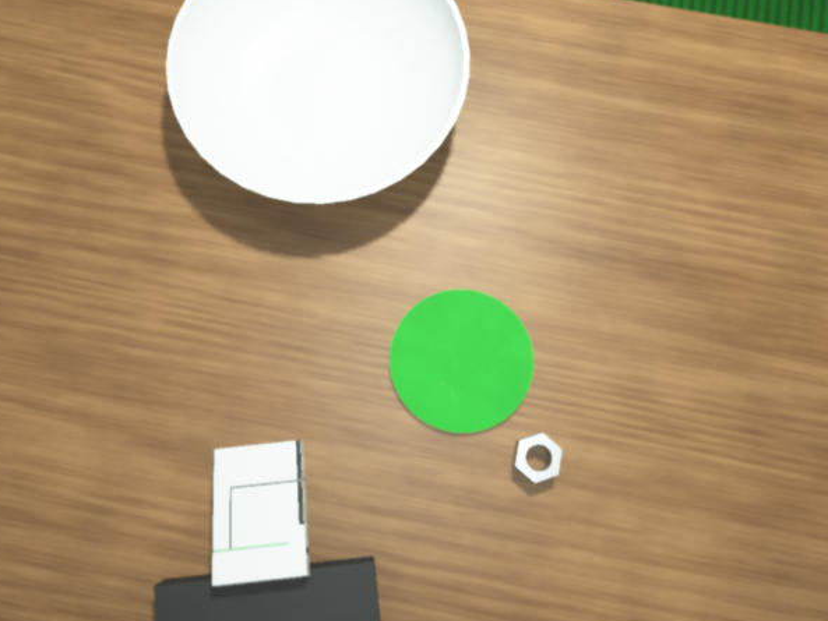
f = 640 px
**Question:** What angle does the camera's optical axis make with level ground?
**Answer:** 79°

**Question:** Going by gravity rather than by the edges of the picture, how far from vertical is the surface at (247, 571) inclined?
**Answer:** 75°

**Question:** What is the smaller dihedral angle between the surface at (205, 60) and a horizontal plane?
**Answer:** 47°

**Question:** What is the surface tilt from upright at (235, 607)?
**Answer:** 90°

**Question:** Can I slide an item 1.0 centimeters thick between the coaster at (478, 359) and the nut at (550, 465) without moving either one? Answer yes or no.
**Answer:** yes

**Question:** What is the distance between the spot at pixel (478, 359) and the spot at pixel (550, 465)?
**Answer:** 7.7 centimeters

